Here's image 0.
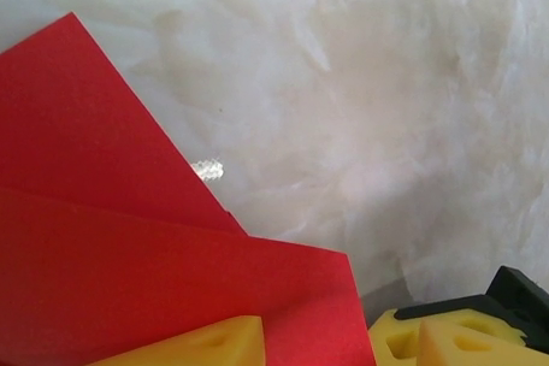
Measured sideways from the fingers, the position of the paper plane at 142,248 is 37 millimeters to the left.
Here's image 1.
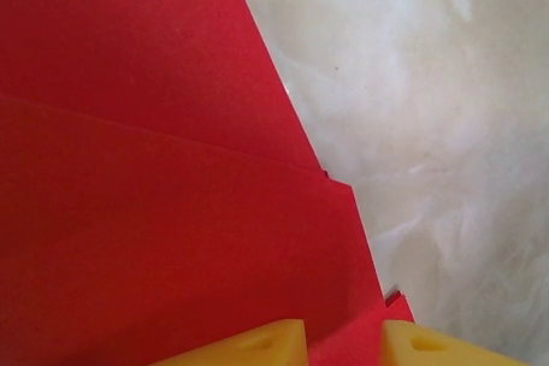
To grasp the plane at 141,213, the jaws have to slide left.
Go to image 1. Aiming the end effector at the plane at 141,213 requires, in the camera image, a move up.
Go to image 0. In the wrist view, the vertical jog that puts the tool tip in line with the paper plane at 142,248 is 21 millimeters up.
